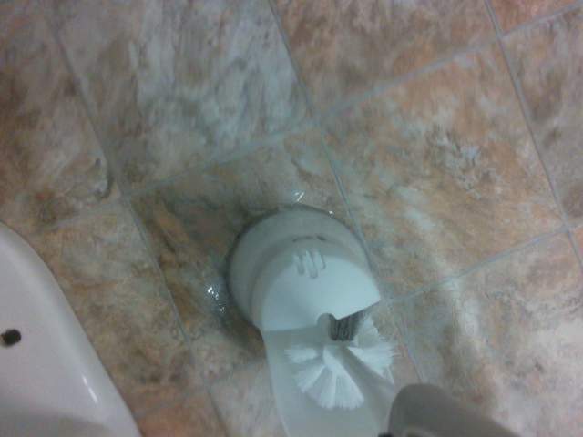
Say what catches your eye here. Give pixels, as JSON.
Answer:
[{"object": "white bristles", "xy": [339, 365]}]

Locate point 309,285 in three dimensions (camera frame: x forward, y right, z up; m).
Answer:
(0.371, 0.011, -0.050)

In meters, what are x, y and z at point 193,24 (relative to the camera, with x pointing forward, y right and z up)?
(0.526, -0.094, 0.178)

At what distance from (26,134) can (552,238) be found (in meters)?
0.522

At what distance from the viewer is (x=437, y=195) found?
550 mm

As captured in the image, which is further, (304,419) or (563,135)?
(563,135)

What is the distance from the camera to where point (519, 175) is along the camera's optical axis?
55.6cm

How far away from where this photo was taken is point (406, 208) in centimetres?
54.9

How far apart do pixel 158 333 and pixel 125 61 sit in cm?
26.3

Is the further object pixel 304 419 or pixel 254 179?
pixel 254 179

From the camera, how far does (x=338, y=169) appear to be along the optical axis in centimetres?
54.3

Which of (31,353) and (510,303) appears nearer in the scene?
(31,353)

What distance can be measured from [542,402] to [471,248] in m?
0.176

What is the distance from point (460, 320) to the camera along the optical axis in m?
0.559

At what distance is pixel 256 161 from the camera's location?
538mm

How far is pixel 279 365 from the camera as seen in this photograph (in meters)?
0.431

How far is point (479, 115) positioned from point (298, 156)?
184 millimetres

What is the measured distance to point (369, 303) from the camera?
0.378 m
